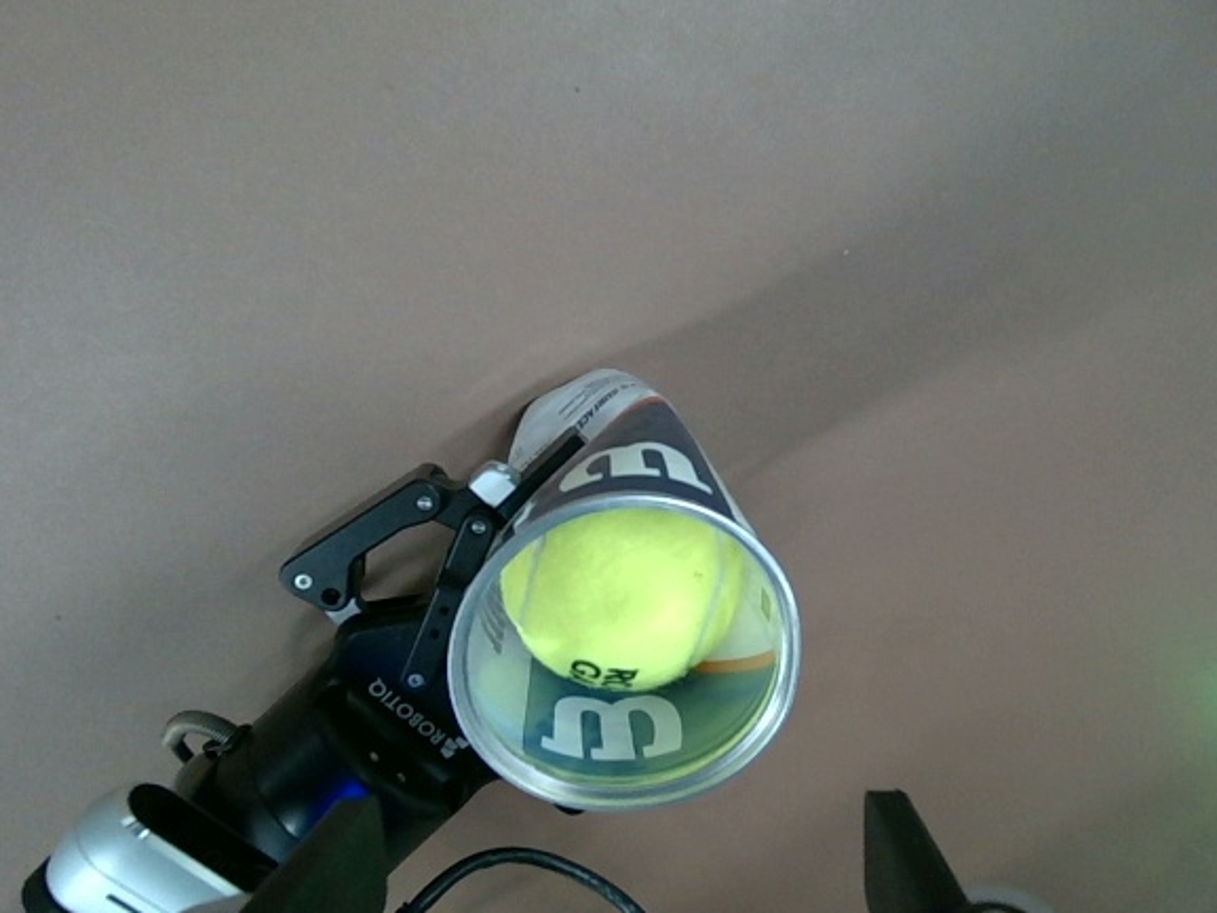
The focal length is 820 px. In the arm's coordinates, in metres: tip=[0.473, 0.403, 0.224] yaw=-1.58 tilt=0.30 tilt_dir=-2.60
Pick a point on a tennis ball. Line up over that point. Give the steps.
Tennis ball: pixel (621, 599)
Going straight down, the gripper lands at: (598, 637)
Offset right in the picture ≈ 0.007 m
Offset up in the picture ≈ 0.011 m
Picture right, in the arm's axes = (cos(yaw), sin(yaw)) = (cos(-1.58), sin(-1.58)) = (-0.009, -1.000)
Picture up, in the arm's axes = (-sin(yaw), cos(yaw)) = (1.000, -0.009)
Move = offset right * picture right + offset up * picture up = 0.007 * (-0.009, -1.000) + 0.011 * (1.000, -0.009) = (0.011, -0.007) m
New position = tip + move = (0.473, 0.403) + (0.011, -0.007) = (0.484, 0.396) m
Distance to move = sqrt(0.011^2 + (-0.007)^2) = 0.013 m
Lined up already (within 0.02 m)? 0.013 < 0.02, so yes
